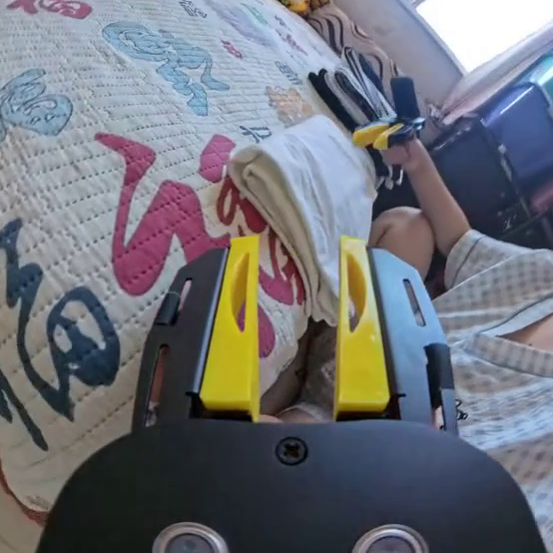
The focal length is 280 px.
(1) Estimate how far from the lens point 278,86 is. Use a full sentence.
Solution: Point 278,86 lies at roughly 44.4 cm from the camera.
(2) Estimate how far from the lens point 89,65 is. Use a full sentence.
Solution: Point 89,65 lies at roughly 17.6 cm from the camera.
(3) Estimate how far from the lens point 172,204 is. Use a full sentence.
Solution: Point 172,204 lies at roughly 17.6 cm from the camera.
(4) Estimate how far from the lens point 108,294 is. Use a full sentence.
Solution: Point 108,294 lies at roughly 13.1 cm from the camera.
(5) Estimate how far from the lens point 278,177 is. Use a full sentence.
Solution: Point 278,177 lies at roughly 21.4 cm from the camera.
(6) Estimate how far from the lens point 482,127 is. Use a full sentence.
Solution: Point 482,127 lies at roughly 94.1 cm from the camera.
